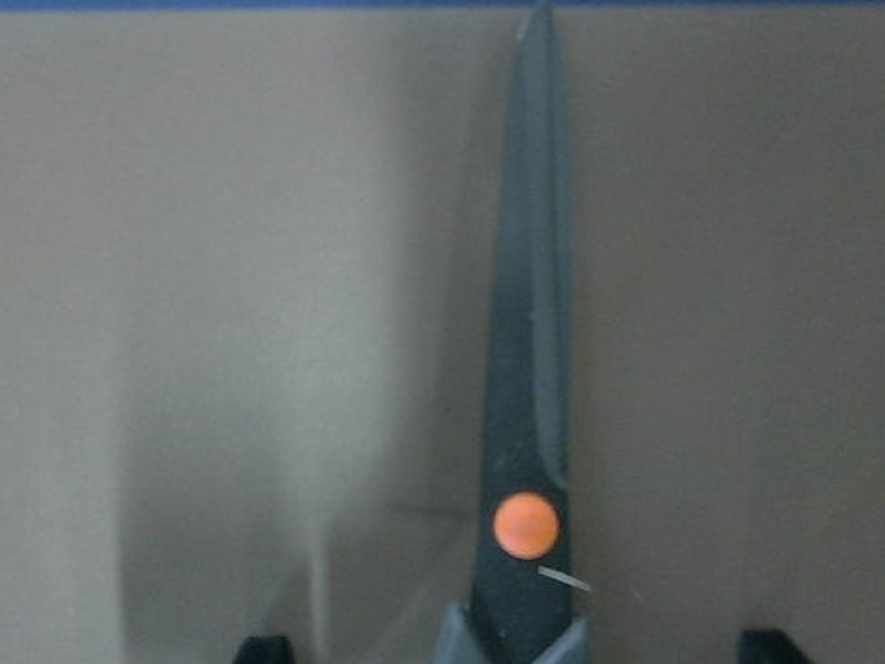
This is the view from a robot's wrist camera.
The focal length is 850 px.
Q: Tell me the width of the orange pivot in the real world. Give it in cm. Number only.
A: 1.1
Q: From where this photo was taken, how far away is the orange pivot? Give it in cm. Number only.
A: 13.5
